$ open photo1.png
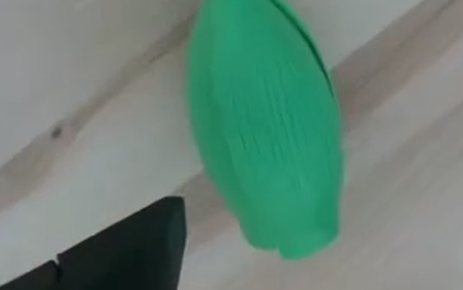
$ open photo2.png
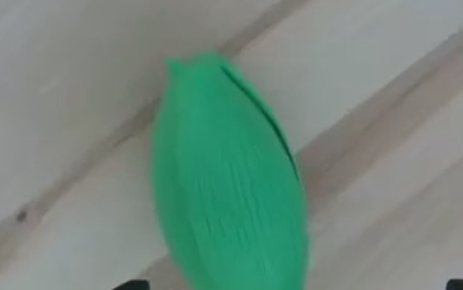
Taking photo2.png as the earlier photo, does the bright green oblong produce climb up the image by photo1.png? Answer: yes
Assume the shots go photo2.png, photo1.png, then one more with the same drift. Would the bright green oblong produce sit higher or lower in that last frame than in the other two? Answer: higher
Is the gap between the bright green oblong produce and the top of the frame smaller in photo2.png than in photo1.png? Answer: no
